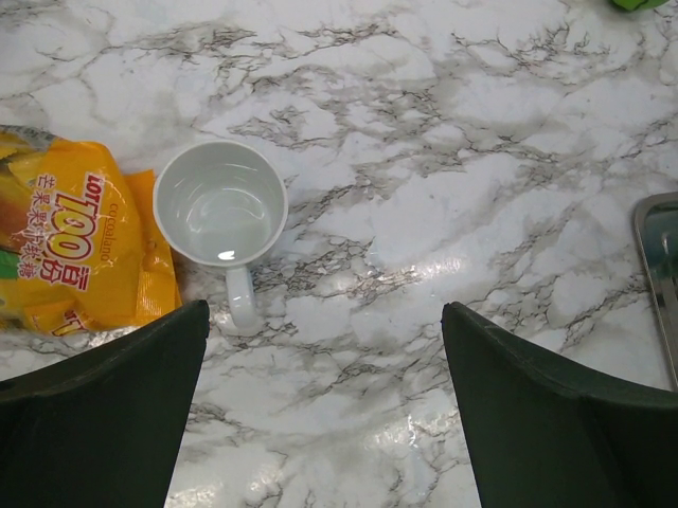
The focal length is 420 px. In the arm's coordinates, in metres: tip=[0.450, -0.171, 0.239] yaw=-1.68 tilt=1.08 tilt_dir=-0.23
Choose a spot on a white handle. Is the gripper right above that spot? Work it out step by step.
White handle: pixel (246, 320)
Going straight down, the gripper lands at: (280, 327)
Gap right in the picture ≈ -0.028 m
Gap up in the picture ≈ 0.003 m
Picture right, in the arm's axes = (cos(yaw), sin(yaw)) = (cos(-1.68), sin(-1.68)) = (-0.109, -0.994)
Picture up, in the arm's axes = (-sin(yaw), cos(yaw)) = (0.994, -0.109)
Move = gap right × picture right + gap up × picture up = -0.028 × (-0.109, -0.994) + 0.003 × (0.994, -0.109) = (0.006, 0.028) m
Target = tip + move = (0.450, -0.171) + (0.006, 0.028) = (0.456, -0.143) m
Distance to move = √(0.006² + 0.028²) = 0.029 m
Lined up (within 0.02 m)? 0.029 ≥ 0.02, so no
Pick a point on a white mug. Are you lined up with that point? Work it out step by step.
White mug: pixel (219, 196)
Going straight down, the gripper lands at: (280, 327)
Gap right in the picture ≈ -0.056 m
Gap up in the picture ≈ 0.113 m
Picture right, in the arm's axes = (cos(yaw), sin(yaw)) = (cos(-1.68), sin(-1.68)) = (-0.109, -0.994)
Picture up, in the arm's axes = (-sin(yaw), cos(yaw)) = (0.994, -0.109)
Move = gap right × picture right + gap up × picture up = -0.056 × (-0.109, -0.994) + 0.113 × (0.994, -0.109) = (0.118, 0.043) m
Target = tip + move = (0.450, -0.171) + (0.118, 0.043) = (0.568, -0.128) m
Distance to move = √(0.118² + 0.043²) = 0.126 m
Lined up (within 0.02 m)? 0.126 ≥ 0.02, so no
